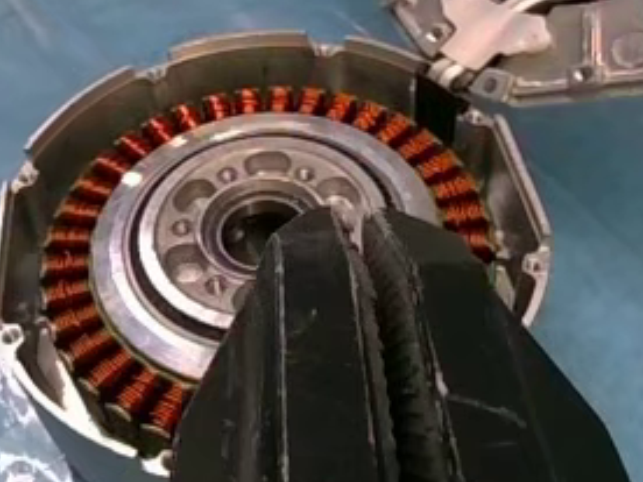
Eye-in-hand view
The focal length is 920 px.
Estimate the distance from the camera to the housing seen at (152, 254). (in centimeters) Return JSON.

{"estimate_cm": 15.5}

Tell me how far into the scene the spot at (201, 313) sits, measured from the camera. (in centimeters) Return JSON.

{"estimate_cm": 14.9}

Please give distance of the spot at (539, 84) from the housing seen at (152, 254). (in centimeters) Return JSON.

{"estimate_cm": 7.4}

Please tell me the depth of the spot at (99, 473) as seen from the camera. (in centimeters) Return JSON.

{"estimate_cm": 14.5}

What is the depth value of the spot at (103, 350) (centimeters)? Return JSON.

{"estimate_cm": 14.8}

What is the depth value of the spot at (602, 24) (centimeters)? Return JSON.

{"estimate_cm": 16.2}

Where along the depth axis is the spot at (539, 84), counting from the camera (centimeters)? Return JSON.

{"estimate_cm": 16.5}

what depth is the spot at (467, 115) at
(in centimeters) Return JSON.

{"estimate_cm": 17.0}

